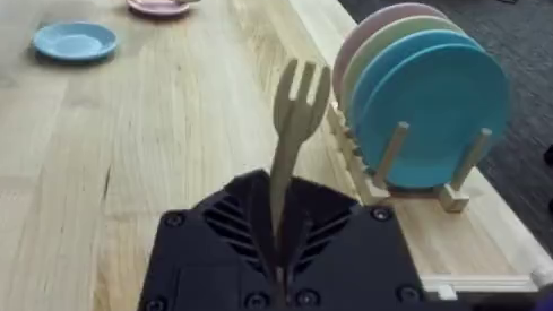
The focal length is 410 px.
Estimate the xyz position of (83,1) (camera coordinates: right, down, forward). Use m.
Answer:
(-0.239, -0.191, 0.506)

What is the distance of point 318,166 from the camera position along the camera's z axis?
34.3 cm

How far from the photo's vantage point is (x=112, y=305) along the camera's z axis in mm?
226

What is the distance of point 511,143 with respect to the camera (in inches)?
79.89

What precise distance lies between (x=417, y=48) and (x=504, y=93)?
73 millimetres

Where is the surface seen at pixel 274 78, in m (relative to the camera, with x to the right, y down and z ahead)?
(-0.003, -0.083, 0.441)

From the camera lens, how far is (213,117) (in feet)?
1.213

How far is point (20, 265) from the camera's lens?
9.23 inches

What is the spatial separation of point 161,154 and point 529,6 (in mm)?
4590

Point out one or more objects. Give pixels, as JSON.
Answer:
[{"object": "fork", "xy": [294, 132]}]

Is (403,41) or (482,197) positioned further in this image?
(482,197)

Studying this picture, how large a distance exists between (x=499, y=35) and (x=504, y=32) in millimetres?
113

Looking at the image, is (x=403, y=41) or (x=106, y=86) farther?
(x=106, y=86)

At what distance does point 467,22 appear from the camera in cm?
326.2

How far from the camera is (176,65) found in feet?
1.405

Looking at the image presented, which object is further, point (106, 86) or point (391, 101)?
point (106, 86)

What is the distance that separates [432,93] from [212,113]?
0.620 feet

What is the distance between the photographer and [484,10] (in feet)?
11.708
